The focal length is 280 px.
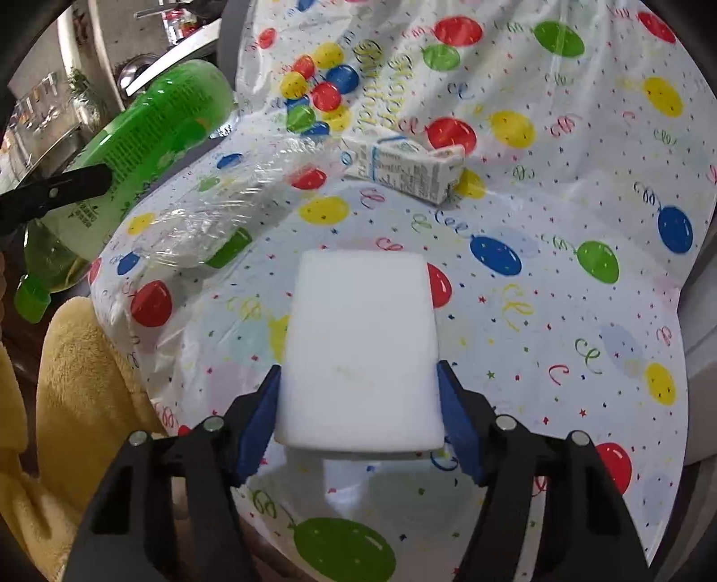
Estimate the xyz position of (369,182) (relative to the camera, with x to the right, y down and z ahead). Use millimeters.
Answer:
(10, -110, 236)

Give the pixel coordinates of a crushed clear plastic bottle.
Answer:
(210, 223)

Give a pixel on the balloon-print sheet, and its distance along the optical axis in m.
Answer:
(559, 313), 0.157 m

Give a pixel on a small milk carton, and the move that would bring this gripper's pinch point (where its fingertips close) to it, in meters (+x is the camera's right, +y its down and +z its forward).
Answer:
(403, 168), offset (0.037, -0.148, 0.077)

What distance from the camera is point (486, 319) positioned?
15.8 centimetres

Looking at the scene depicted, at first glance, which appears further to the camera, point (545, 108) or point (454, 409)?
point (545, 108)

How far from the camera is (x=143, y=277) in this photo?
19.0cm

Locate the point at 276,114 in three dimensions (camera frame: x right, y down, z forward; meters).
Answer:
(-0.122, -0.284, 0.333)

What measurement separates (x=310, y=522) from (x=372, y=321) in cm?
10.5

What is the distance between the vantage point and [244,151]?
0.34m

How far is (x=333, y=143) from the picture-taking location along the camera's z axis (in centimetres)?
30.0

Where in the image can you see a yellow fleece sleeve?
[80, 381]

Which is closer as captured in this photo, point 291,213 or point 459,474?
point 459,474

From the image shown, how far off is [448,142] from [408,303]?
0.21m

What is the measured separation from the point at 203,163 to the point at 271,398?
1.355 feet

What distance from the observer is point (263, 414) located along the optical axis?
8.9cm

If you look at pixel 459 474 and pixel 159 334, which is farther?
pixel 159 334

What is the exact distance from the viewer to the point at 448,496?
102 millimetres

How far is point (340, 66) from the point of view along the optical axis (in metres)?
0.24

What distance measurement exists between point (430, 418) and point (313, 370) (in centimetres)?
5.2

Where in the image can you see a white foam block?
(360, 353)

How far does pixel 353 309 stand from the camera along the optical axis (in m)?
0.13
